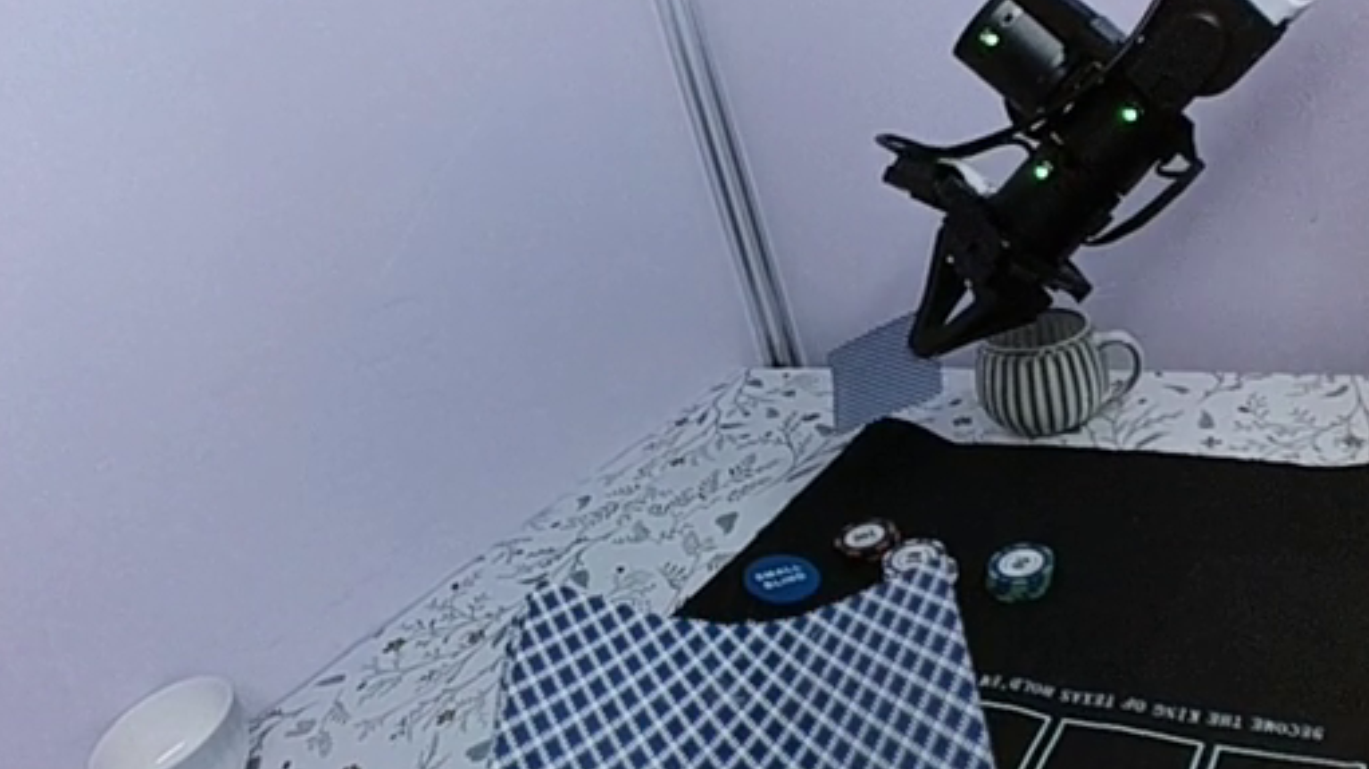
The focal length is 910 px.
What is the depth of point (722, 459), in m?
0.79
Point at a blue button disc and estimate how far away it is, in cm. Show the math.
Location: (780, 582)
Endpoints: (746, 580), (818, 580)
Size in pixels = 818 − 746 = 72 px
Real size ≈ 4.6 cm
Distance from the camera = focal length × real size ÷ size in pixels = 910 × 4.6 ÷ 72 = 58.1 cm
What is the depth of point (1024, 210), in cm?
47.2
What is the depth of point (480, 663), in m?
0.60
